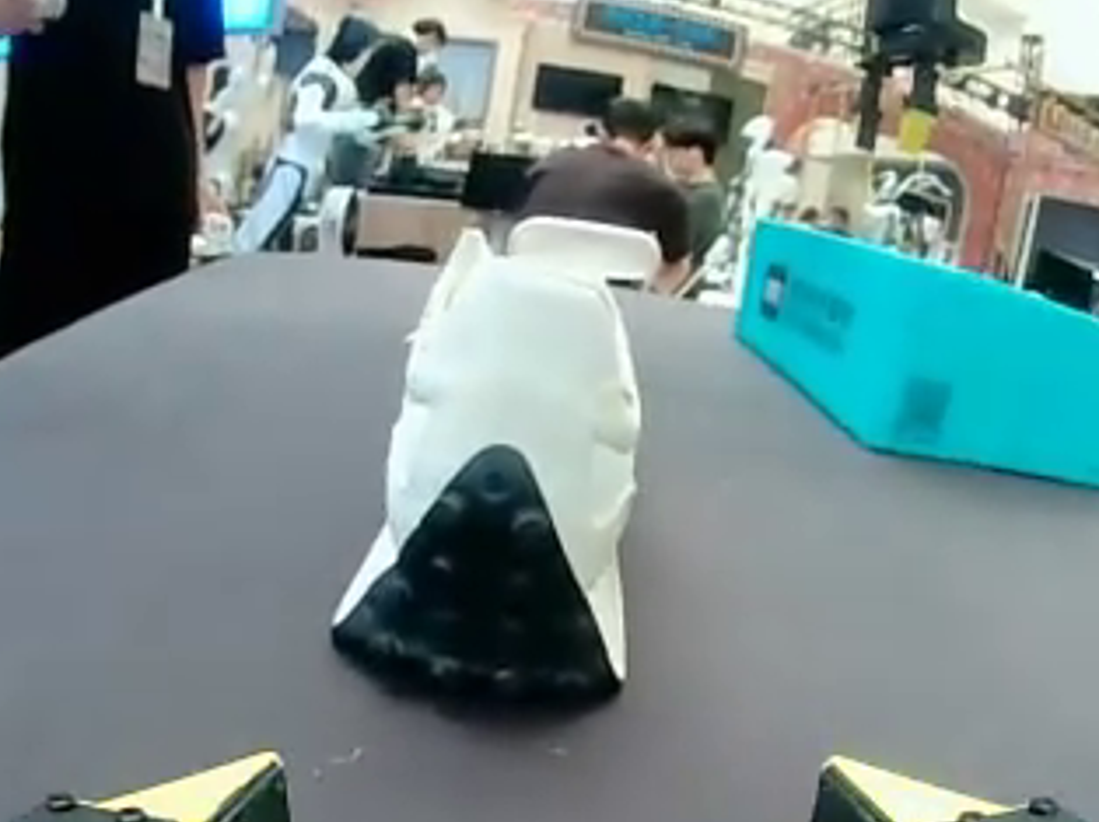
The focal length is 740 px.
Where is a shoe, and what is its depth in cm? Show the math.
Location: (484, 596)
Edge pixels: (466, 696), (582, 278)
Apparent span = √((582 − 466)² + (696 − 278)²) = 434 px
Actual span ≈ 12.2 cm
Depth = focal length × actual span ÷ apparent span = 740 × 12.2 ÷ 434 = 20.8 cm
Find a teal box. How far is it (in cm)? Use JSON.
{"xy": [936, 362], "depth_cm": 47.0}
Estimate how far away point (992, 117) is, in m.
5.651
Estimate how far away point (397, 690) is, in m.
0.211
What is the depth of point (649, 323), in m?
0.789
